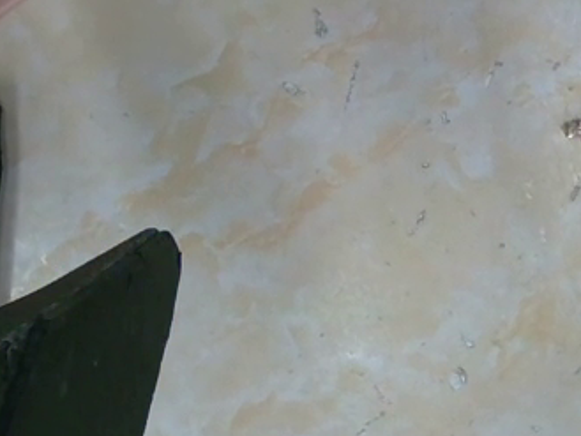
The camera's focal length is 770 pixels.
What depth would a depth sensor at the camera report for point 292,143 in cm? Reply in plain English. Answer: Point 292,143 has a depth from the camera of 28 cm.
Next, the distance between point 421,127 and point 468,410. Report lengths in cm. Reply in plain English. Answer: The straight-line distance between point 421,127 and point 468,410 is 11 cm.
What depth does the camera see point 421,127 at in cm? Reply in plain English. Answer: The depth at point 421,127 is 28 cm.
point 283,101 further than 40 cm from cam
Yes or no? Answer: no
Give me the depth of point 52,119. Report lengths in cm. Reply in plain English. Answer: The distance from the camera to point 52,119 is 28 cm.
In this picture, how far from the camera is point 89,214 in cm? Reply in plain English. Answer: The camera sees point 89,214 at a depth of 29 cm.
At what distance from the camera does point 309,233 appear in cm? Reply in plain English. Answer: From the viewpoint of this photo, point 309,233 is 29 cm away.
